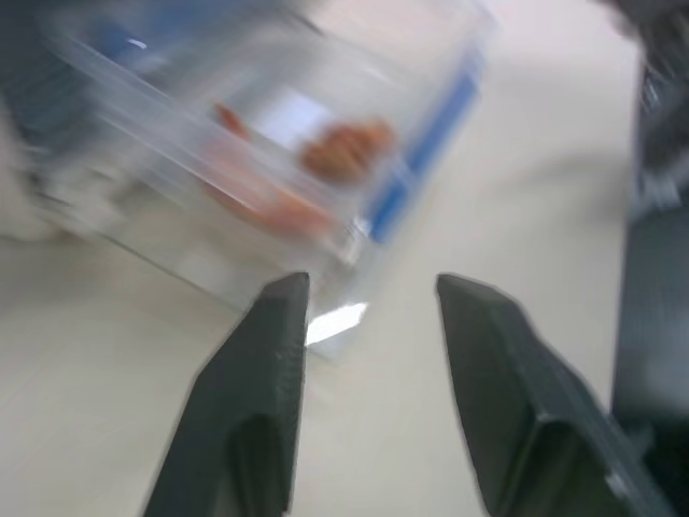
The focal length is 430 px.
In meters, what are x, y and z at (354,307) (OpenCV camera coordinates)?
(0.005, 0.023, 0.212)

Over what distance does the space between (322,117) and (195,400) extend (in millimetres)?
252

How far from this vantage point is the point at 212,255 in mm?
214

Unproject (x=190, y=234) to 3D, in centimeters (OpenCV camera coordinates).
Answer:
(-7.9, -1.3, 21.6)

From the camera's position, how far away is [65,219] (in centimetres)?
19.0

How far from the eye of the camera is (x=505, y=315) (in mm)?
74

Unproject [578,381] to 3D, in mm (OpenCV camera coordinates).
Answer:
(36, 19, 64)

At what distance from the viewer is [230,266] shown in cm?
21.3

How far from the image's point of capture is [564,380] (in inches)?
2.50

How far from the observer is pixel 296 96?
0.972 feet

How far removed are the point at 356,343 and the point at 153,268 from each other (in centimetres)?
10.4

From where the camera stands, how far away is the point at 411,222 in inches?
9.72

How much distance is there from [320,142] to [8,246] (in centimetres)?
17.5

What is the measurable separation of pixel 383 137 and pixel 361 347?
0.149m

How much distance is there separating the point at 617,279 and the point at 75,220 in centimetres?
29.6

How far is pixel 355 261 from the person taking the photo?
0.225 metres

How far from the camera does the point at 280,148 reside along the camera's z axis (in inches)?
10.37
